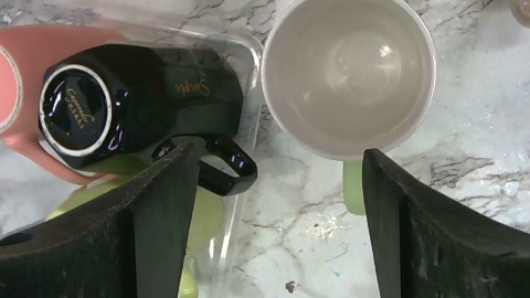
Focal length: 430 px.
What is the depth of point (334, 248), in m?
0.313
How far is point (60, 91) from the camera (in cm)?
22.0
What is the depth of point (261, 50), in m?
0.311
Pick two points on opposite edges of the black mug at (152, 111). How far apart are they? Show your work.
Actual size ~ 12.4 cm
Endpoints: (42, 92), (238, 126)
Apparent size = sqrt((238 - 42)**2 + (126 - 92)**2) = 199 px
